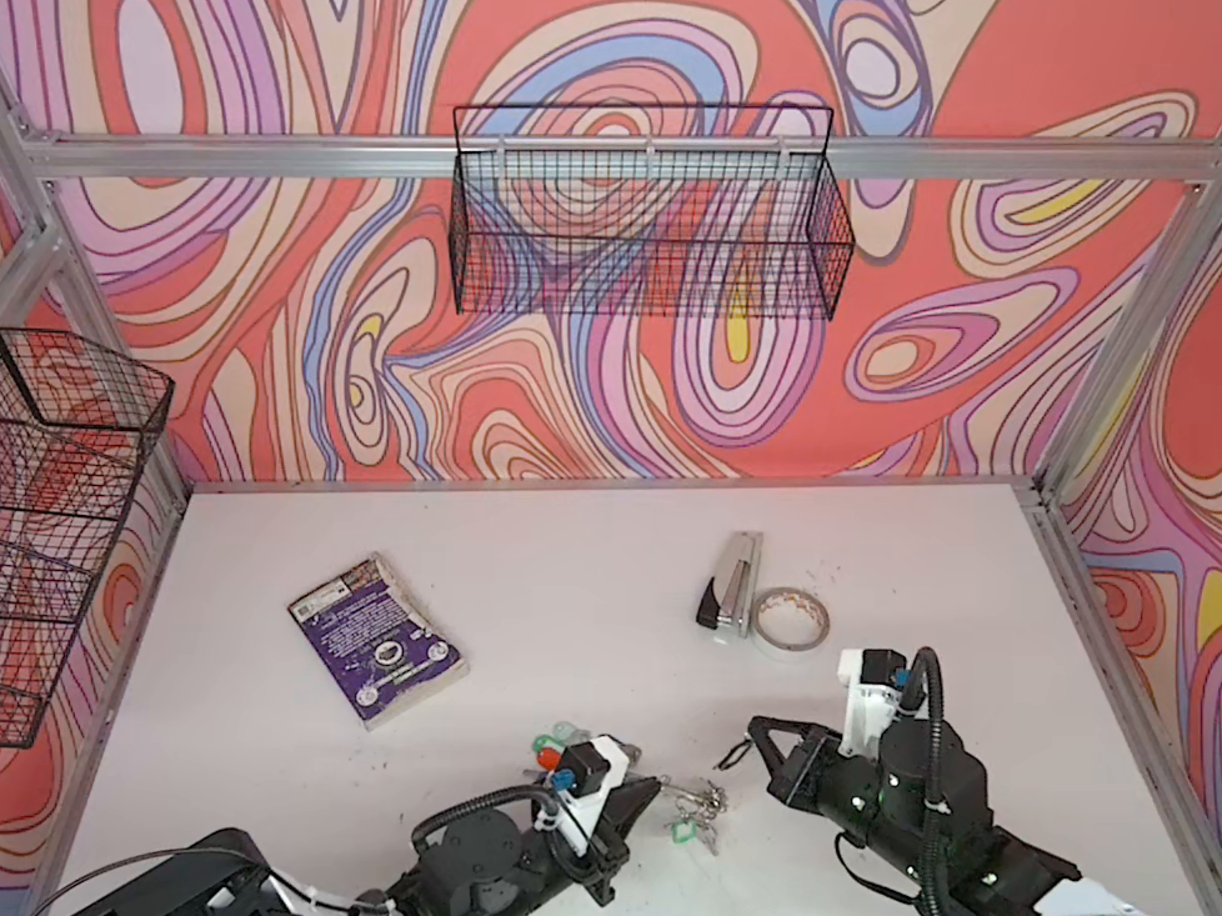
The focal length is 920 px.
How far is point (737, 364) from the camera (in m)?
1.16
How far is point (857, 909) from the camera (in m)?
0.88
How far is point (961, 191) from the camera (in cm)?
99.5
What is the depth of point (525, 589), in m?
1.12
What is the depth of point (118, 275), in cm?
102.4
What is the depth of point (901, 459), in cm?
127.1
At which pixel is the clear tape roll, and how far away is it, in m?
(791, 622), 1.092 m
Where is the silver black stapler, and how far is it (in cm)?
(726, 605), 108.3 cm
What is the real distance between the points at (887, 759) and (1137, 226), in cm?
75.2
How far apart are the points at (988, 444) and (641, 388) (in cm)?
49.6
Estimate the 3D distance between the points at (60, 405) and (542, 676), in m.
0.61
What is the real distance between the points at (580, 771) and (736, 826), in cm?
31.5
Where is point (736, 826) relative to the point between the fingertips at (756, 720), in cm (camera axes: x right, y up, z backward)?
-0.1, -12.4, -10.2
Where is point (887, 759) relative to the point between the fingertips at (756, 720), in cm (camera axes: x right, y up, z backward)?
5.4, 0.4, 19.2
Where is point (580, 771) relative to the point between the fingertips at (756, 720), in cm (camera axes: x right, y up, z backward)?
-15.9, -1.5, 14.7
